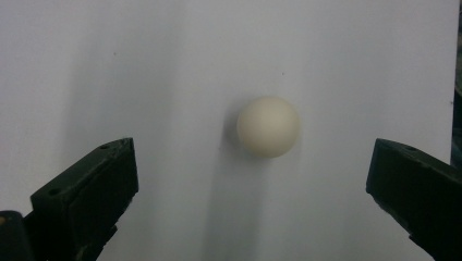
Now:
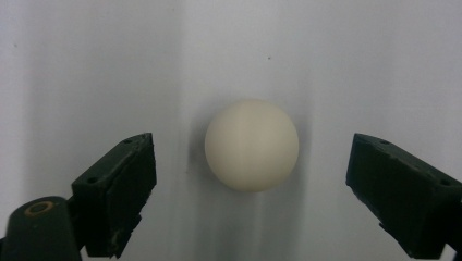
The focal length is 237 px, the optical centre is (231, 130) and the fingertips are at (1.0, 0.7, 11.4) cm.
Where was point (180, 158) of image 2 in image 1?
[215, 138]
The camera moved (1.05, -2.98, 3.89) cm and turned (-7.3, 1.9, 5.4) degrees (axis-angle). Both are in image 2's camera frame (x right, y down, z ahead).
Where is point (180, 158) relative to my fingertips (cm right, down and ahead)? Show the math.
In image 1: (215, 138)
Lens distortion: small
Corrected for the turn = (215, 138) rotated by (7.3, -1.9, -5.4) degrees = (206, 110)
Disparity in y = 110 - 158 = -48 px
Pixels from centre = 110 - 130 = -20 px
Depth = (focal length * move down - pixels from centre * move ahead) / disparity = (237 * (-2.98) - (-20) * 3.89) / (-48) = (-706.26 - (-77.8)) / (-48) = -628.46 / (-48) = 13.1 cm
Right of the camera = (x - centre x) * depth / focal length = (180 - 231) * 13.1 / 237 = -2.8 cm
Down from the camera = (y - centre y) * depth / focal length = (158 - 130) * 13.1 / 237 = 1.5 cm
Offset = (right, down, depth) - fingertips = (-2.8, 1.5, 13.1) - (1.0, 0.7, 11.4) = (-3.8, 0.8, 1.7) cm
Would closing now pinch that exact spot? maybe
